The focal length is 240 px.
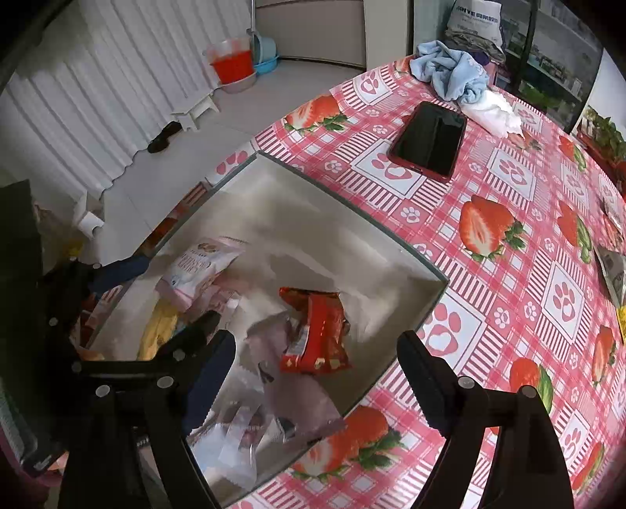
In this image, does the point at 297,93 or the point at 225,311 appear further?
the point at 297,93

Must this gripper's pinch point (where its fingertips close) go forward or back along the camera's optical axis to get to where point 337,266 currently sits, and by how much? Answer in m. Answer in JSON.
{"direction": "forward", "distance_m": 0.069}

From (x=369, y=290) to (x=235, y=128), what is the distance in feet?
4.674

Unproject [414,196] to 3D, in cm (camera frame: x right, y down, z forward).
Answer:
(9.9, -7.1, 22.1)

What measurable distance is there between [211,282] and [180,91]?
1.972 metres

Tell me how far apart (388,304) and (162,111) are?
202.2 centimetres

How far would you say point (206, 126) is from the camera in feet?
4.193

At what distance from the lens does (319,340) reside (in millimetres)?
142

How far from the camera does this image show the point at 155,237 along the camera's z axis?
19.4 centimetres

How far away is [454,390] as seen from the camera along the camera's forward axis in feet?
0.207

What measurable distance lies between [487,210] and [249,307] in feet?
0.837

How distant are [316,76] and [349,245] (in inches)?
71.05

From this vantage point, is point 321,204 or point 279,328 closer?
point 279,328

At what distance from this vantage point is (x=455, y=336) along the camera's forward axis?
16.7cm

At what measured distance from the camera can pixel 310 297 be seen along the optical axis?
154 mm

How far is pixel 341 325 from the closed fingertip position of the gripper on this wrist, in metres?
0.033

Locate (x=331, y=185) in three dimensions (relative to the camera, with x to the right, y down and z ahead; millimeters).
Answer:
(16, -84, 235)

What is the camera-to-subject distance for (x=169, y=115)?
132.8 centimetres

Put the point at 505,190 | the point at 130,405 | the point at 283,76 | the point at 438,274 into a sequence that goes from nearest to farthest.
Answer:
1. the point at 130,405
2. the point at 438,274
3. the point at 505,190
4. the point at 283,76

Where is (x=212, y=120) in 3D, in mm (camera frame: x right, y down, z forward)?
(-692, -989, 1298)

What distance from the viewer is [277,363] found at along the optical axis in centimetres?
14.7

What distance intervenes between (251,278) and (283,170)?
0.337 feet

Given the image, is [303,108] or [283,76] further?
[283,76]

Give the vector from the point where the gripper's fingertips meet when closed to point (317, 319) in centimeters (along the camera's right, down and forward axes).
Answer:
(0.0, -0.5, 1.7)

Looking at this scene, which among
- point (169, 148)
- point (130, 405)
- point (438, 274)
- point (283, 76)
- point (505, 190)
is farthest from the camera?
point (283, 76)

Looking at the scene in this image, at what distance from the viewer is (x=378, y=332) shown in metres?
0.174

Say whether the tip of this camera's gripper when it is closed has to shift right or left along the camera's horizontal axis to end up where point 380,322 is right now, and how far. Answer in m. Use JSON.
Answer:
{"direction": "right", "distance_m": 0.048}
